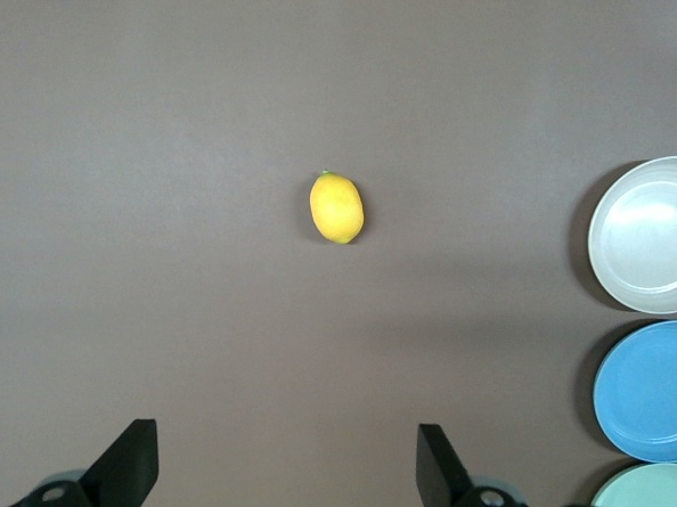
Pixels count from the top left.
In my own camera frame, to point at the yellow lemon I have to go up.
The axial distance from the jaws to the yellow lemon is 37.1 cm.
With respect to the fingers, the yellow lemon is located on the right.
